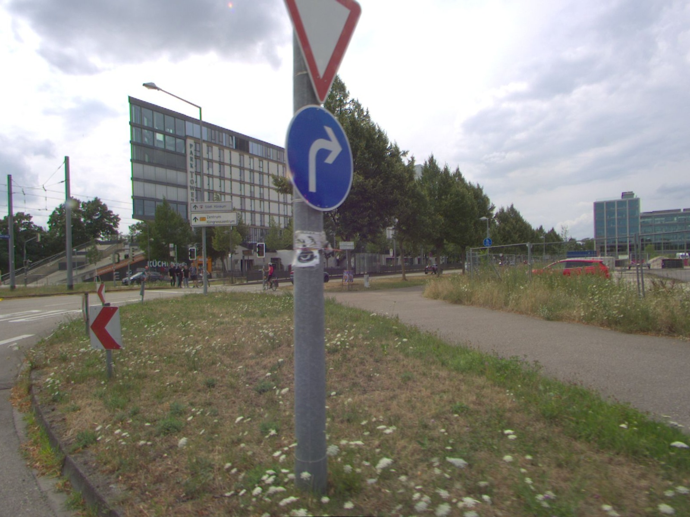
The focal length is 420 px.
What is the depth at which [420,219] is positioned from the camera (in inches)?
1677

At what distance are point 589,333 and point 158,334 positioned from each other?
27.1ft

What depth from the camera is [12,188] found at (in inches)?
1253

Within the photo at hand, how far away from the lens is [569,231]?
63151 millimetres

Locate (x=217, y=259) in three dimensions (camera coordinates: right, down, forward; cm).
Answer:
(-2135, 10, 7023)

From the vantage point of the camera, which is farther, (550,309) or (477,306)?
(477,306)

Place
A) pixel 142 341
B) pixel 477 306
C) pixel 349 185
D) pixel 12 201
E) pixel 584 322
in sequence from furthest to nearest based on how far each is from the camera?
pixel 12 201 > pixel 477 306 > pixel 584 322 > pixel 142 341 > pixel 349 185

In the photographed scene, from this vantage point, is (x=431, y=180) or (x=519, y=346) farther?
(x=431, y=180)

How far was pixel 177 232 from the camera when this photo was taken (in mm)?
57544

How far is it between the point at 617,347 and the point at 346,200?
652 centimetres

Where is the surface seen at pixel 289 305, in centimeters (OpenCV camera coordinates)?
(-200, 163, 1511)

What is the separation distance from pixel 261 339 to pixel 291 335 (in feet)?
2.20

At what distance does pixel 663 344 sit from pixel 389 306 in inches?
354

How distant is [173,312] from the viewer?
1272cm

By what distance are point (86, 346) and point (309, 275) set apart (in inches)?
1223

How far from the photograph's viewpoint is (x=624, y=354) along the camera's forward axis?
6.62 meters

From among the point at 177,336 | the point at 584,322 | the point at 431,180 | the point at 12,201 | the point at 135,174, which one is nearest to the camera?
the point at 177,336

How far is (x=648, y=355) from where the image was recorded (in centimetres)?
651

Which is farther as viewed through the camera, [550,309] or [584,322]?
[550,309]

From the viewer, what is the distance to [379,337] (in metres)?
7.94

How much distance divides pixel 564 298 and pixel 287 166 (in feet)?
35.1

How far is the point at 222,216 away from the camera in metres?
21.8

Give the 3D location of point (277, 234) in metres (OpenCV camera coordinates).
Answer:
(-9.81, -3.31, 60.76)
